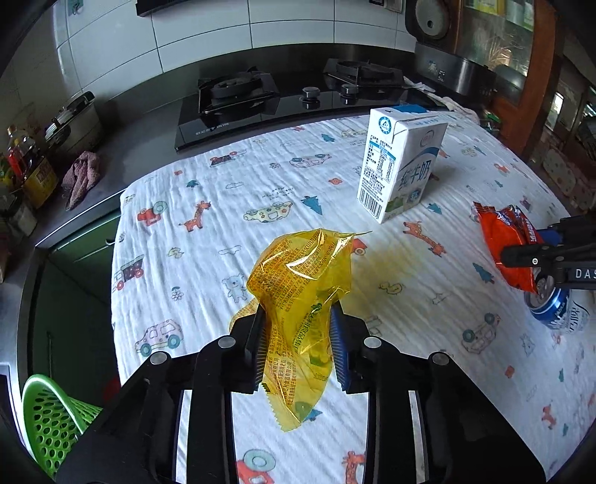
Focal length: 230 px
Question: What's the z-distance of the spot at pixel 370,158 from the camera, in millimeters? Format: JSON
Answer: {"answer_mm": 190}

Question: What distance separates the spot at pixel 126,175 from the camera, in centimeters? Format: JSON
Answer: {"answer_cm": 34.0}

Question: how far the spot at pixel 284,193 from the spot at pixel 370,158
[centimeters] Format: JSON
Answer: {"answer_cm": 10.3}

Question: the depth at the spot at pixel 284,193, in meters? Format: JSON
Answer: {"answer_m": 0.252}

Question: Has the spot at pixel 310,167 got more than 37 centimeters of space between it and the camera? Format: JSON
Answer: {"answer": false}

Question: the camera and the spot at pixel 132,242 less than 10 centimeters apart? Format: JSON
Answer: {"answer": false}

